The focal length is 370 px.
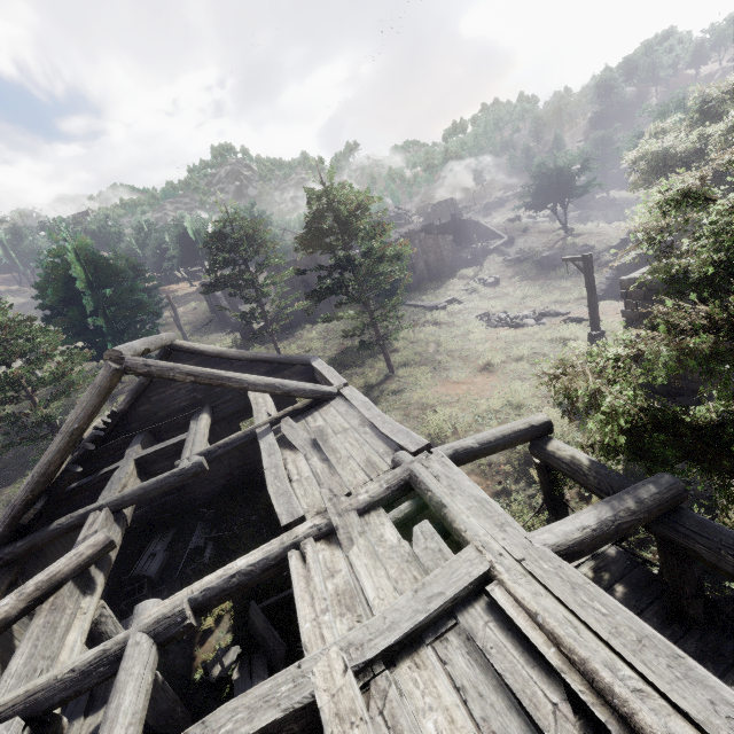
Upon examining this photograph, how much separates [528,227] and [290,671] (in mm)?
60801

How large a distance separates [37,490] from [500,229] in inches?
2347

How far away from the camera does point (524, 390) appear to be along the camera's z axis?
48.2 ft

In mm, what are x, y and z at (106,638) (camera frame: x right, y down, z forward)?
(-4815, 5006, 6773)

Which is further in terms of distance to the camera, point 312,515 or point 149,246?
point 149,246

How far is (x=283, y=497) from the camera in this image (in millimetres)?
6559

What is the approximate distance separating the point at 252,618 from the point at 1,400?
15380 mm

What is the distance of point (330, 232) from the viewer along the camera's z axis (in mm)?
18203

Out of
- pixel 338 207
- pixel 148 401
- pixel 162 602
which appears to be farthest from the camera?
pixel 338 207

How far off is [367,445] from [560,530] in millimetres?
3868

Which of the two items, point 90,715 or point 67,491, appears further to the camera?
point 67,491

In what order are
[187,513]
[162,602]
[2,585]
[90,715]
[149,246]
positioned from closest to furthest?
[162,602] < [90,715] < [2,585] < [187,513] < [149,246]

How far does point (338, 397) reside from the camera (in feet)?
33.5

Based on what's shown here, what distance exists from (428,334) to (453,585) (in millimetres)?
22636

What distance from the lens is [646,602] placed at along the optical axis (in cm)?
601

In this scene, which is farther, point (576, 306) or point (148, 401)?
point (576, 306)

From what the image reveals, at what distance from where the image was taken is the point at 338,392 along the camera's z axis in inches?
416

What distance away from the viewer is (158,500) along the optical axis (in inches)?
546

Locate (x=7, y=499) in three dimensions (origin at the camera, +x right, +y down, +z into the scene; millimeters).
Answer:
(-17772, 6548, 18141)

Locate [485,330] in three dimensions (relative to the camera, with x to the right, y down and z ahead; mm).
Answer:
(7929, -2413, 24516)

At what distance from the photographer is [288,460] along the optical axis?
7.95 meters

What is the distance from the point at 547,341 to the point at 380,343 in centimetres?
919

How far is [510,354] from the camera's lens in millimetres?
19562
